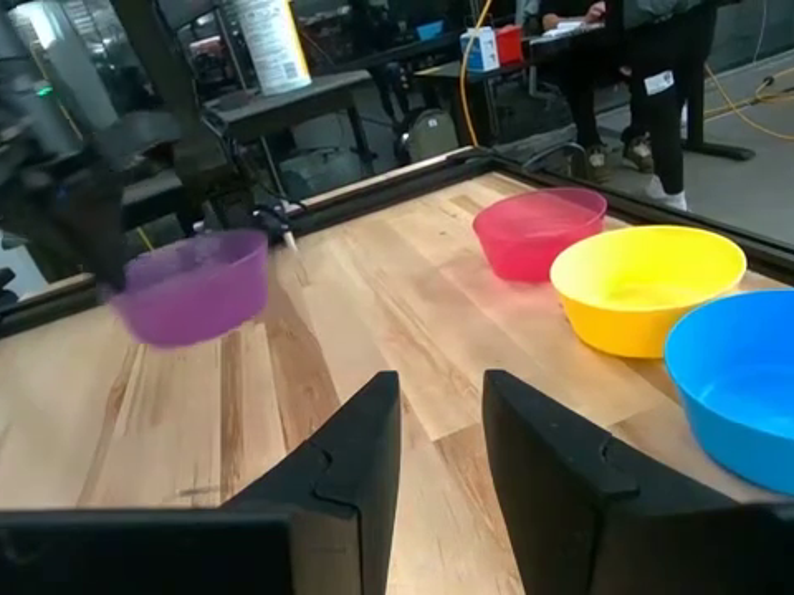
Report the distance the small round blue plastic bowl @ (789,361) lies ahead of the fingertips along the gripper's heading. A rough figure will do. 7 in
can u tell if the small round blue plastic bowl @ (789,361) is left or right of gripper right
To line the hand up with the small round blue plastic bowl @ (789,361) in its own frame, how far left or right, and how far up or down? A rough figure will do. right: 8 in; down: 3 in
